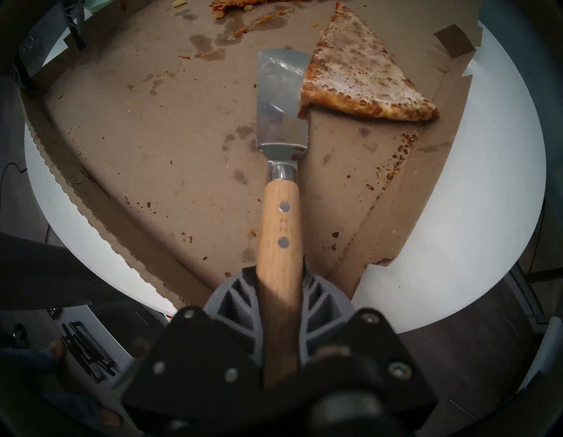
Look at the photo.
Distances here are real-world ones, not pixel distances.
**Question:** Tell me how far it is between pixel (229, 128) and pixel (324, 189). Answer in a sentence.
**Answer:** My estimate is 99 mm.

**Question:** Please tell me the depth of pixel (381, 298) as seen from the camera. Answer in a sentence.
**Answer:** That's 155 mm.

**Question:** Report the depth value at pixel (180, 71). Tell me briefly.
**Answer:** About 201 mm from the camera.

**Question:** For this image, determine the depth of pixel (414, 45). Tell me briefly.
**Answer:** 232 mm.

